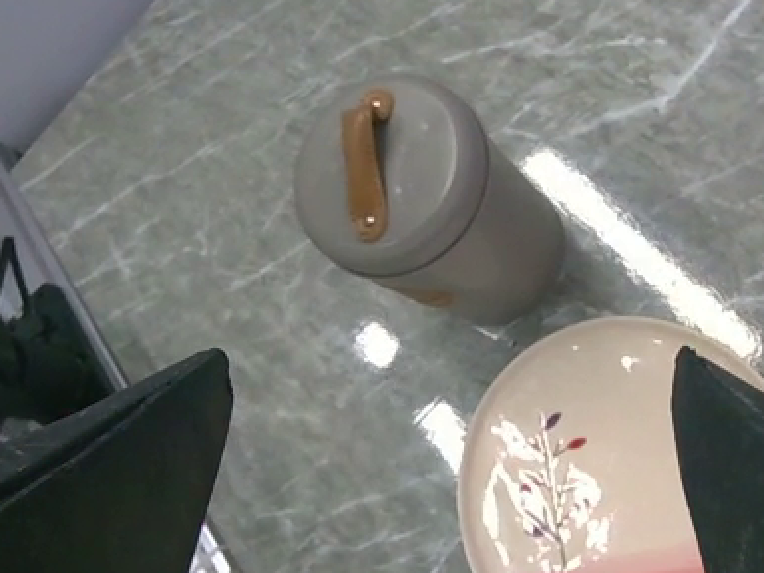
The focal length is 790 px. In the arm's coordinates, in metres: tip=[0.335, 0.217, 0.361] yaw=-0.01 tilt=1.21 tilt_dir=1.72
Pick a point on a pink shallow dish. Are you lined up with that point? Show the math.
Pink shallow dish: at (575, 530)
Where the gripper would land, going straight down: (700, 470)
Gap right in the image: about -0.074 m
Gap up in the image: about -0.035 m
Image right, in the arm's axes = (cos(yaw), sin(yaw)) = (cos(-0.01), sin(-0.01)) = (1.000, -0.010)
Image up, in the arm's axes = (-sin(yaw), cos(yaw)) = (0.010, 1.000)
Move = gap right * image right + gap up * image up = -0.074 * (1.000, -0.010) + (-0.035) * (0.010, 1.000) = (-0.074, -0.034) m
Target = tip + move = (0.335, 0.217) + (-0.074, -0.034) = (0.261, 0.183) m
Distance to move = sqrt((-0.074)^2 + (-0.034)^2) = 0.081 m
Lined up (within 0.02 m)? 0.081 >= 0.02, so no
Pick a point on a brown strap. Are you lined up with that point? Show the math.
Brown strap: at (369, 205)
Where the gripper would land, going straight down: (700, 470)
Gap right in the image: about -0.127 m
Gap up in the image: about 0.120 m
Image right, in the arm's axes = (cos(yaw), sin(yaw)) = (cos(-0.01), sin(-0.01)) = (1.000, -0.010)
Image up, in the arm's axes = (-sin(yaw), cos(yaw)) = (0.010, 1.000)
Move = gap right * image right + gap up * image up = -0.127 * (1.000, -0.010) + 0.120 * (0.010, 1.000) = (-0.126, 0.121) m
Target = tip + move = (0.335, 0.217) + (-0.126, 0.121) = (0.209, 0.338) m
Distance to move = sqrt((-0.126)^2 + 0.121^2) = 0.175 m
Lined up (within 0.02 m)? 0.175 >= 0.02, so no
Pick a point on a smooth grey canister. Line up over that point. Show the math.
Smooth grey canister: at (408, 195)
Where the gripper would land, going straight down: (700, 470)
Gap right in the image: about -0.108 m
Gap up in the image: about 0.124 m
Image right, in the arm's axes = (cos(yaw), sin(yaw)) = (cos(-0.01), sin(-0.01)) = (1.000, -0.010)
Image up, in the arm's axes = (-sin(yaw), cos(yaw)) = (0.010, 1.000)
Move = gap right * image right + gap up * image up = -0.108 * (1.000, -0.010) + 0.124 * (0.010, 1.000) = (-0.107, 0.125) m
Target = tip + move = (0.335, 0.217) + (-0.107, 0.125) = (0.228, 0.342) m
Distance to move = sqrt((-0.107)^2 + 0.125^2) = 0.165 m
Lined up already (within 0.02 m)? 0.165 >= 0.02, so no
